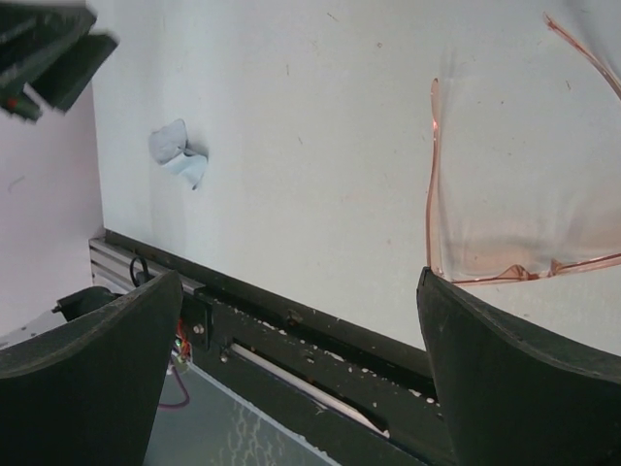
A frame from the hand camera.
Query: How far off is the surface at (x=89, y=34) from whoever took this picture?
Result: Its depth is about 33.2 cm.
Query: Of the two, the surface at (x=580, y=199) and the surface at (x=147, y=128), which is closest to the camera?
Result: The surface at (x=580, y=199) is closest.
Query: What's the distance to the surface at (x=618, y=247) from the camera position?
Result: The surface at (x=618, y=247) sits about 25.4 cm away.
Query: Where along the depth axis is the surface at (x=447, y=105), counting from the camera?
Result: It's 31.0 cm away.
